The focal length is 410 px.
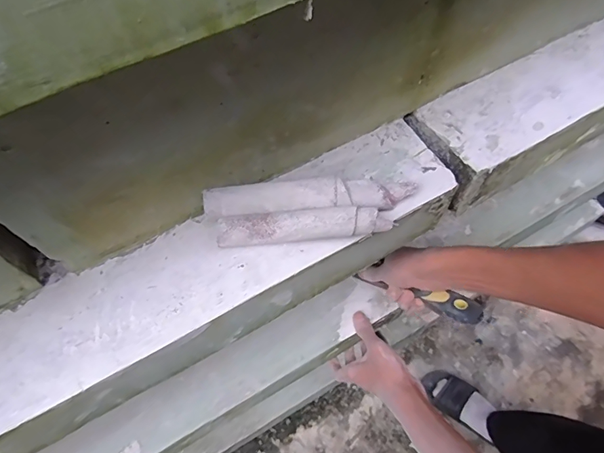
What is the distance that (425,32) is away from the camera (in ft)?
1.03

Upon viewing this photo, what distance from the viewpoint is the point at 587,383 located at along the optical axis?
1.24m

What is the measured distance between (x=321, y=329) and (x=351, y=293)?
69 mm

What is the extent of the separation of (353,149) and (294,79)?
111 millimetres

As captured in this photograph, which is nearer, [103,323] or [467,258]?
[103,323]

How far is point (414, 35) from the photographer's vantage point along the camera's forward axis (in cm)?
31.0

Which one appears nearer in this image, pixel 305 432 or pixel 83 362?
pixel 83 362

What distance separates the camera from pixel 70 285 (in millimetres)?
317

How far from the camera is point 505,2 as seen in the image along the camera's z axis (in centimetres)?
33.0

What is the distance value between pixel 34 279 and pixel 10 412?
3.50 inches

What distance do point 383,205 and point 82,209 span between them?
21.4 cm

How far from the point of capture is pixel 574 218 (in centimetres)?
94.4

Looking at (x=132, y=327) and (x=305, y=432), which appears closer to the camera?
(x=132, y=327)

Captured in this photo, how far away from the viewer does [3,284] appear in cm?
28.7

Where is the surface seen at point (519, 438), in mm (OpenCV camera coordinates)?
(496, 485, 943)

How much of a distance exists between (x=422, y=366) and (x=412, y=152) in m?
1.09

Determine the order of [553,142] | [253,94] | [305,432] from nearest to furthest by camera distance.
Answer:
[253,94] < [553,142] < [305,432]

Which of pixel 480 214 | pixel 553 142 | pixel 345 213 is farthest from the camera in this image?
pixel 480 214

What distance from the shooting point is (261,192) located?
1.024ft

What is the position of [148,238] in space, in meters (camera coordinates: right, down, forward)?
(-0.122, 0.010, 0.328)

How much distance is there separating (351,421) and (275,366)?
795 millimetres

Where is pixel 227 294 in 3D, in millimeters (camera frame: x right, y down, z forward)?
(-56, 51, 309)

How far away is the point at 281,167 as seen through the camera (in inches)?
13.75
